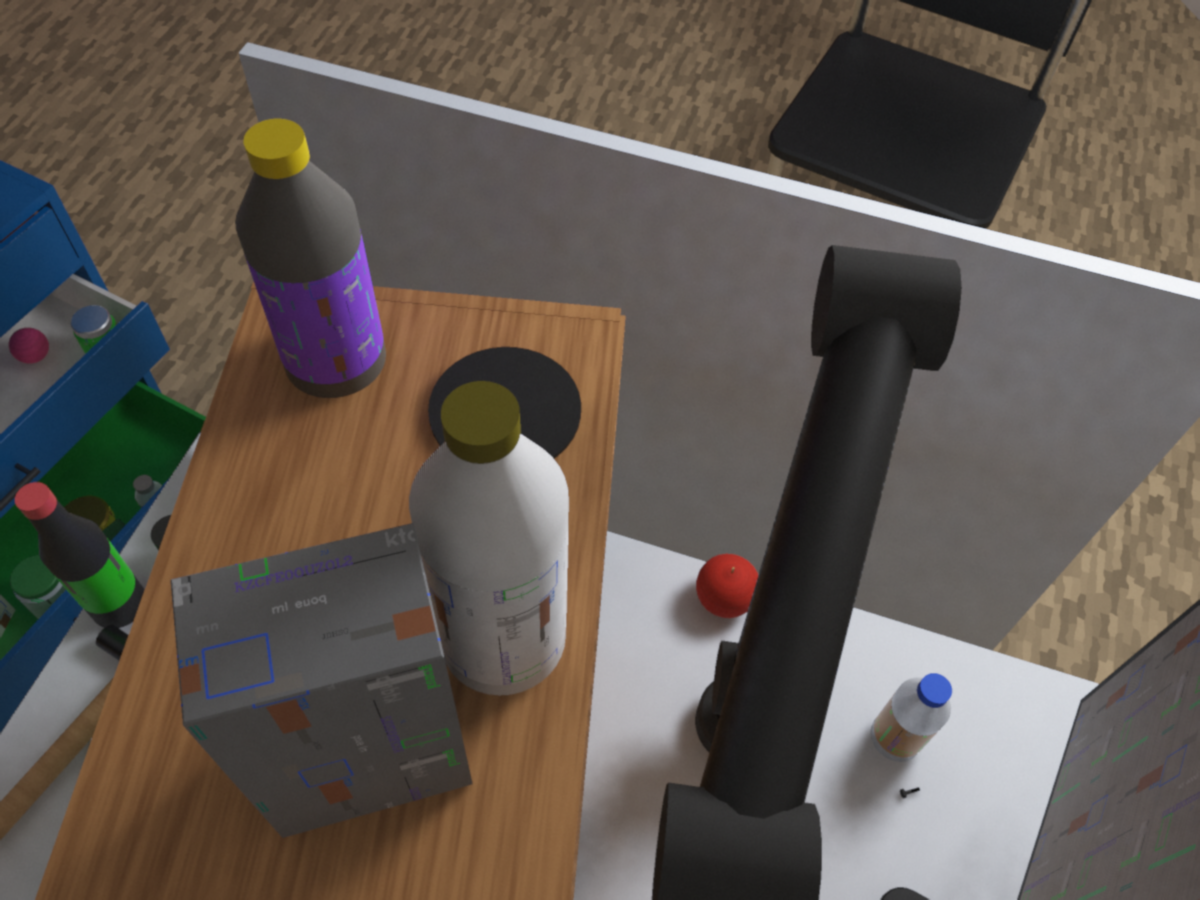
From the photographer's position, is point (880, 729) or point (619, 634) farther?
point (619, 634)

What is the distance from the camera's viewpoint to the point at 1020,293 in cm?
107.9

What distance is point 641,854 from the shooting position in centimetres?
104.2

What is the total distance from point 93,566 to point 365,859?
0.667 meters

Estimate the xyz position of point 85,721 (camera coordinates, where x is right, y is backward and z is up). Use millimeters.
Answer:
(-519, -1069, -274)

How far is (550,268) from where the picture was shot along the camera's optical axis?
1281mm

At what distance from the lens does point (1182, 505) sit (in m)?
2.120

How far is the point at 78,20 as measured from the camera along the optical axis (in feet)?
9.304

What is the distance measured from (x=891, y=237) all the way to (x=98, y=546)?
2.790 feet

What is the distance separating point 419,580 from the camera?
1.353 ft

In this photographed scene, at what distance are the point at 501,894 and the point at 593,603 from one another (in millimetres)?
159

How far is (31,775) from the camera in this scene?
103.8cm

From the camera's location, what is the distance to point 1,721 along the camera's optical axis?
1.626 metres

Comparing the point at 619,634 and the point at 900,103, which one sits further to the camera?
the point at 900,103

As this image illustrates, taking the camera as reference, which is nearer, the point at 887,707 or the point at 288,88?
the point at 887,707

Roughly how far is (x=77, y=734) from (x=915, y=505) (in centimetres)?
103.8

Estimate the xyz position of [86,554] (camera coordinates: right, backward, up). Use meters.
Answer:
(-0.502, -1.037, -0.102)

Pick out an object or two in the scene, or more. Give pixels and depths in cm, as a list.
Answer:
- bottle (493,543): 43.3 cm
